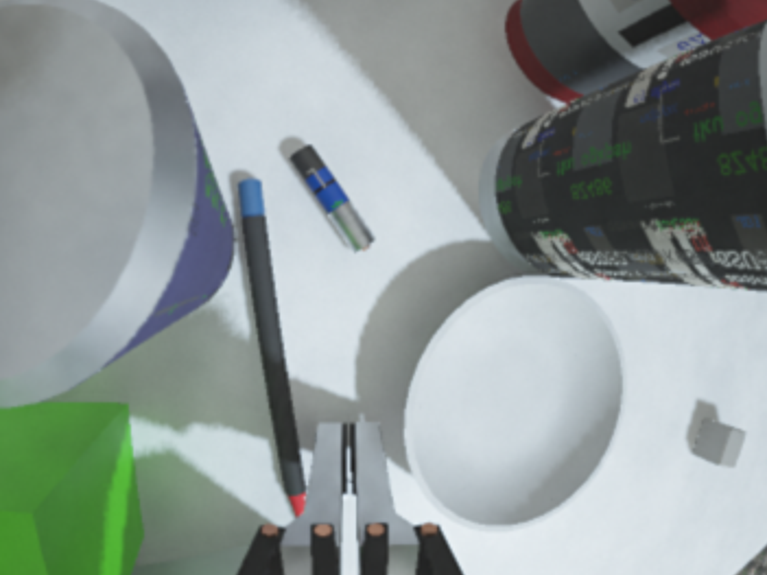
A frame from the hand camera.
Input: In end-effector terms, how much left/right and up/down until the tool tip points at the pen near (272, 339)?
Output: 0.028 m left and 0.042 m up, roughly.
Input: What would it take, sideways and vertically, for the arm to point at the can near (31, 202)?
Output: Shift 0.035 m left and 0.106 m up.
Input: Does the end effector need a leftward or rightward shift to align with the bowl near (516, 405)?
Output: Should be right.
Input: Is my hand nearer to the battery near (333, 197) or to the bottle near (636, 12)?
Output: The closer one is the battery.
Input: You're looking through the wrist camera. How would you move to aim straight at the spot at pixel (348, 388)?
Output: 0.000 m left and 0.018 m up in the gripper's frame.
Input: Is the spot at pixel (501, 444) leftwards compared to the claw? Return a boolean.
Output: false
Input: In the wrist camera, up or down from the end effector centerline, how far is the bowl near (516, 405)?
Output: Around 0.004 m up, I think.
